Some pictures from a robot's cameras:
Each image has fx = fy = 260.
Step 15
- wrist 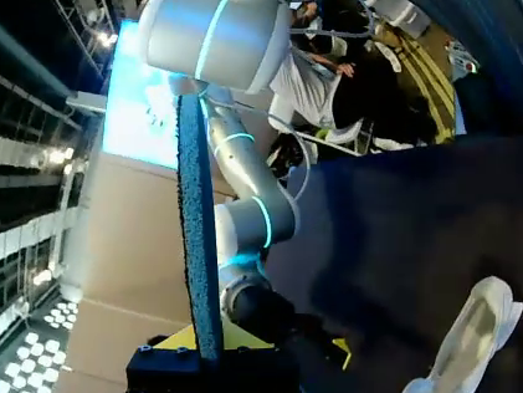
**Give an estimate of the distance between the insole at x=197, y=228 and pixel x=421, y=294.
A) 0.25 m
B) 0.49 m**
B)

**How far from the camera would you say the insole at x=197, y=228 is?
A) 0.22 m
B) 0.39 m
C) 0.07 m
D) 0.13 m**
C)

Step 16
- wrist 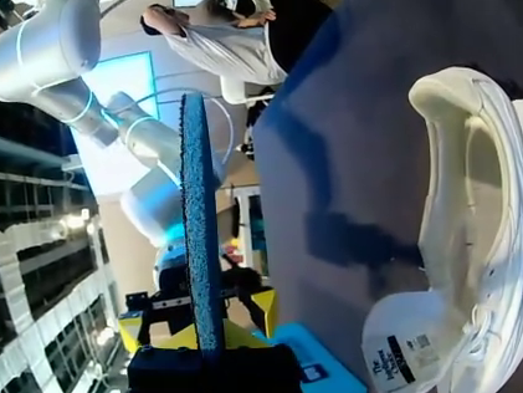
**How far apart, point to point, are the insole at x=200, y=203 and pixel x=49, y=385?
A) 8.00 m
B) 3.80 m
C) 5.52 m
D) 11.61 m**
C)

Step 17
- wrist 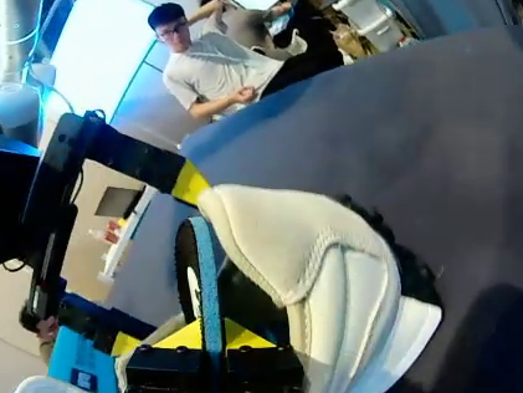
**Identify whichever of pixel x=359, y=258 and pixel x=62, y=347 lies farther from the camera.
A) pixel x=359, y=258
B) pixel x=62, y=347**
B)

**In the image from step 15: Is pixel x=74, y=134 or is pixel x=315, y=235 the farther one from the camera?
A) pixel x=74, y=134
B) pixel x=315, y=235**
A)

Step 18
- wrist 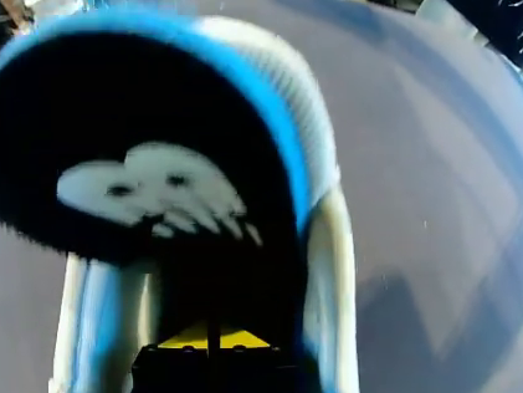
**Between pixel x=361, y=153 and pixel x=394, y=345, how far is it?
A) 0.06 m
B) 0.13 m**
B)

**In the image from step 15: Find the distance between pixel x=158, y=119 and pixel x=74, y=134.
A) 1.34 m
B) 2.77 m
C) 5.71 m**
C)

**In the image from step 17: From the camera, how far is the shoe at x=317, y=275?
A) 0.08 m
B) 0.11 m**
A)

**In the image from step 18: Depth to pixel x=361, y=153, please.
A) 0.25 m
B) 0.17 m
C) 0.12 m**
B)

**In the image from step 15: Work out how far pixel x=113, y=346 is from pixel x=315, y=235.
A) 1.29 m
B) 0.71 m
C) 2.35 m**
C)

